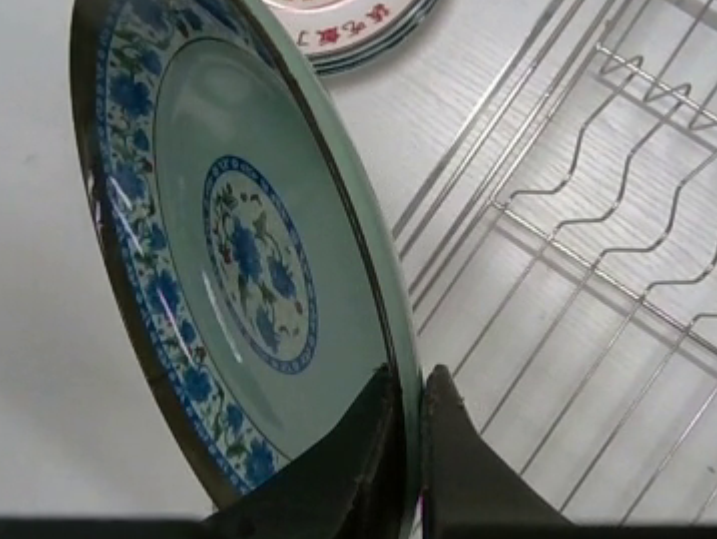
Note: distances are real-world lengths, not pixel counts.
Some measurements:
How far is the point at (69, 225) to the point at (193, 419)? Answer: ~0.323 meters.
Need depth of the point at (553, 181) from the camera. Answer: ~0.455 meters.
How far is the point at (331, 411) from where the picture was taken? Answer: ~0.186 meters.
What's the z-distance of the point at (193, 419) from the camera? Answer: ~0.237 meters.
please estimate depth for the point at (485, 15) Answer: ~0.477 meters.
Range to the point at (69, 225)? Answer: ~0.522 meters.
